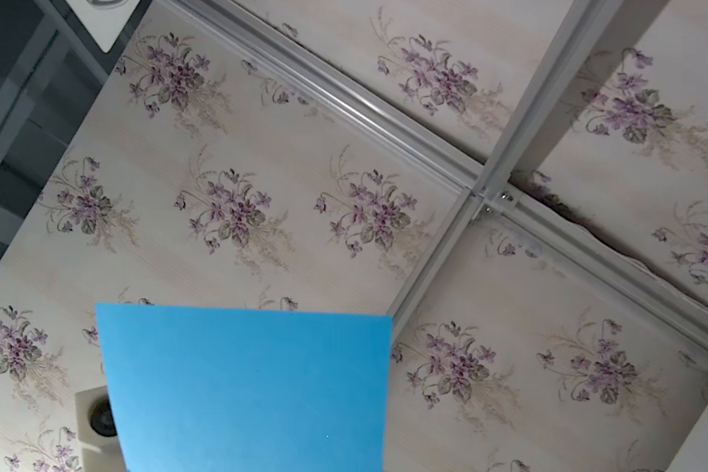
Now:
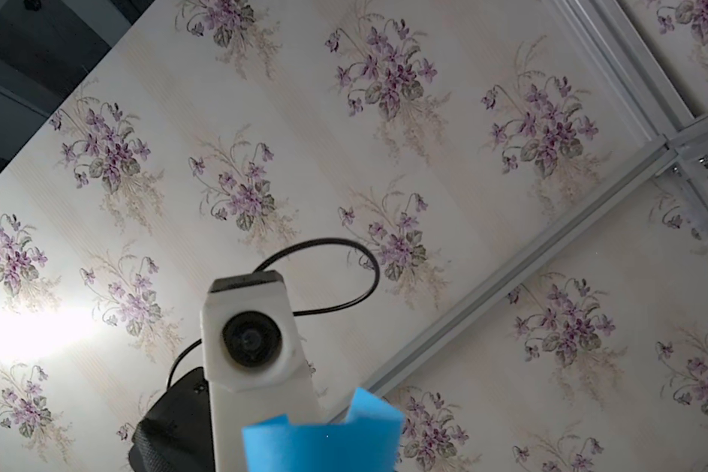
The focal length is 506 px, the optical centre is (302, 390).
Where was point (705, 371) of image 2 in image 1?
[590, 365]
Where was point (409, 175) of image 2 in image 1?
[274, 284]
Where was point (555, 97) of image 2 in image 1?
[372, 187]
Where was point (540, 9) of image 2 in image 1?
[336, 128]
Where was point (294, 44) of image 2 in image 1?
[148, 214]
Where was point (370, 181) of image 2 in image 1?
[242, 300]
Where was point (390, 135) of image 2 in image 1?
[248, 258]
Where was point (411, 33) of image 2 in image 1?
[241, 176]
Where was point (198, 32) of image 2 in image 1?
[68, 229]
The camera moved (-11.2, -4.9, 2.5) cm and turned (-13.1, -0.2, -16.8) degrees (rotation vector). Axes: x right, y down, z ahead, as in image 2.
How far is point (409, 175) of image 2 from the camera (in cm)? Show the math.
Same point in image 1: (274, 284)
Lens distortion: small, but non-square pixels can throw off triangulation
Depth ~ 66.2 cm
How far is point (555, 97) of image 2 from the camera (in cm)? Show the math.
Same point in image 1: (372, 187)
Lens distortion: small, but non-square pixels can throw off triangulation
Depth ~ 62.5 cm
